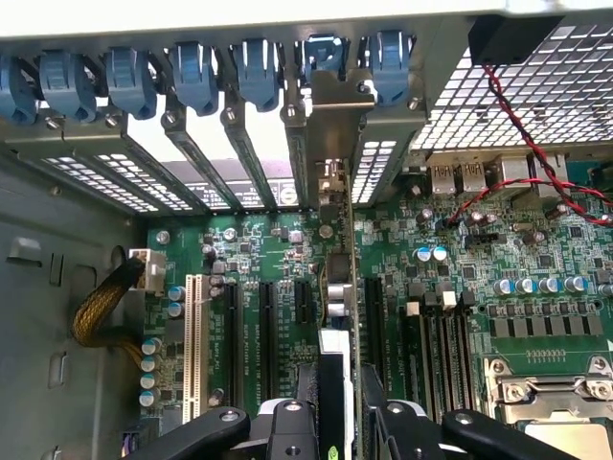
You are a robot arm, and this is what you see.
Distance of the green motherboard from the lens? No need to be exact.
about 22 cm
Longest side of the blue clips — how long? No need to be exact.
about 2 cm
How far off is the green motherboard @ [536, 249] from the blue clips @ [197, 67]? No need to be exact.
about 21 cm
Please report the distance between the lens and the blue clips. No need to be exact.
about 11 cm
